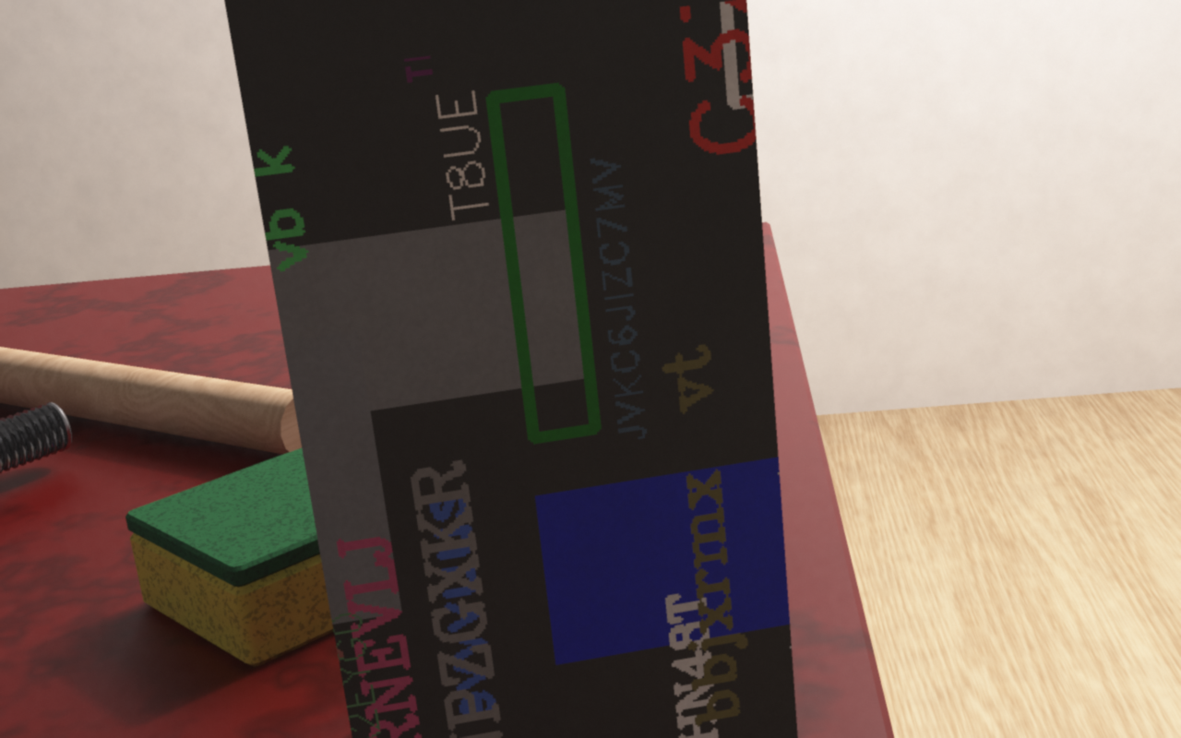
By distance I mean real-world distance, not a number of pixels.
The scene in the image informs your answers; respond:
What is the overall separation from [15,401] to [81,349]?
0.332 ft

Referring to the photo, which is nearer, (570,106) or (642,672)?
(570,106)

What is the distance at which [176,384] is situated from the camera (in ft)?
1.930

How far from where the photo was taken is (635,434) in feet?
0.619

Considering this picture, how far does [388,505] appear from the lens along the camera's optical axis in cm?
18.6

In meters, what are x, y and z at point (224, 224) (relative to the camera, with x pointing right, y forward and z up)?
(-0.677, 2.775, 0.267)

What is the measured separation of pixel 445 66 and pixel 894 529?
7.251 ft

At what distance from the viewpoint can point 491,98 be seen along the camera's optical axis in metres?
0.174

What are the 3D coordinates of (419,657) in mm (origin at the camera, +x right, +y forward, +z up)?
(-22, 193, -37)

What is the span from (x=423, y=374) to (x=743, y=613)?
5.4 centimetres

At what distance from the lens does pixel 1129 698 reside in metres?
1.795

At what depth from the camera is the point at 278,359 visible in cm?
69.4

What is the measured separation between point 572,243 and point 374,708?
0.066 m

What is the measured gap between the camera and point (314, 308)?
0.582 ft

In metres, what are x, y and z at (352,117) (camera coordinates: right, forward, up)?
(-0.027, 0.172, 0.029)

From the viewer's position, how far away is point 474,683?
195mm

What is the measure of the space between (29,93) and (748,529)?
9.121 ft

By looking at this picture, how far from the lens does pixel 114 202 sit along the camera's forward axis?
9.103 feet
